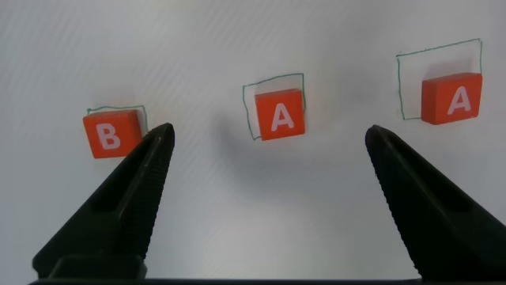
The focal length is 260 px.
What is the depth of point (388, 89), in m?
0.178
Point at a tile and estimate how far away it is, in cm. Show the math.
Pixel: (281, 116)
Opposite edges: (277, 91), (284, 137)
Size in the image = √((284 - 277)² + (137 - 91)²) = 47 px
Real size ≈ 3.1 cm
Depth = focal length × real size / size in the image = 260 × 3.1 / 47 = 17.1 cm
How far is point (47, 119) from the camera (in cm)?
17.7
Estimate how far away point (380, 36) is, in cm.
16.7
